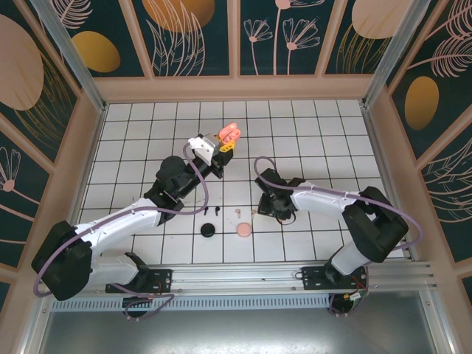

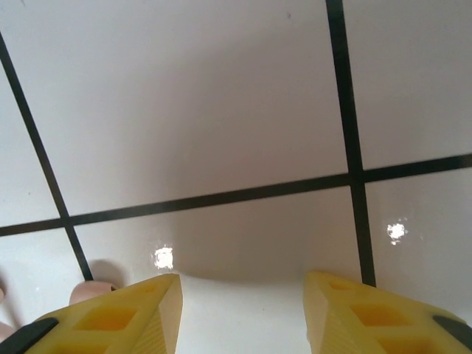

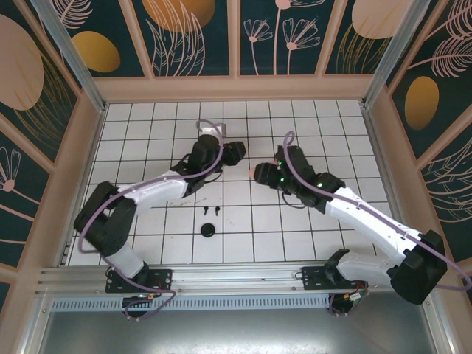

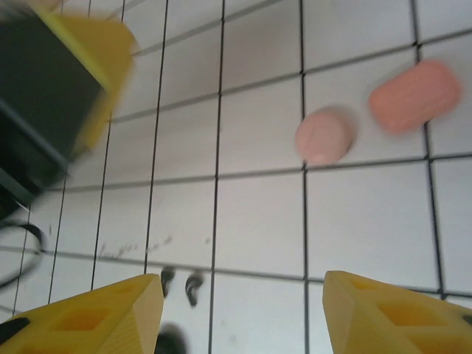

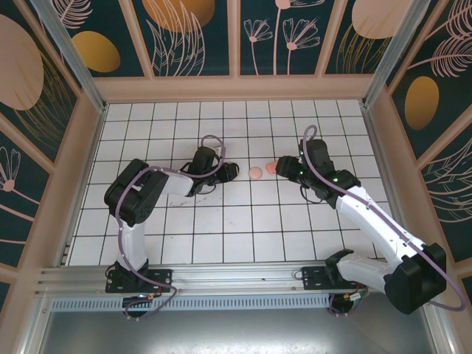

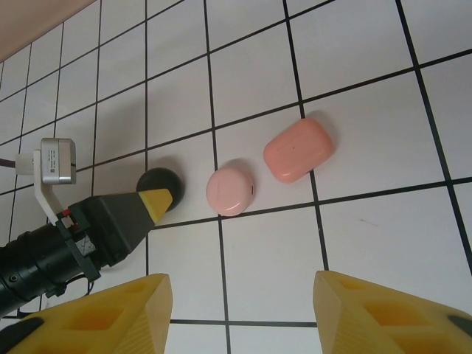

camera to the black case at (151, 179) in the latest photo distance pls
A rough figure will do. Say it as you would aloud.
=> thirty-two centimetres
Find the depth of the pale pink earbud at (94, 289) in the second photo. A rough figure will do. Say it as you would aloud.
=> ten centimetres
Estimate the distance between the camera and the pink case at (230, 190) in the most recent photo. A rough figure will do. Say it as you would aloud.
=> twenty-eight centimetres
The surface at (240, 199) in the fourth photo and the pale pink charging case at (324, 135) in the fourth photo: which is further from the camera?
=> the surface at (240, 199) in the fourth photo
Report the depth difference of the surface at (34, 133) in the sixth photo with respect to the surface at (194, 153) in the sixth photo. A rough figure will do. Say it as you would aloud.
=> seventeen centimetres
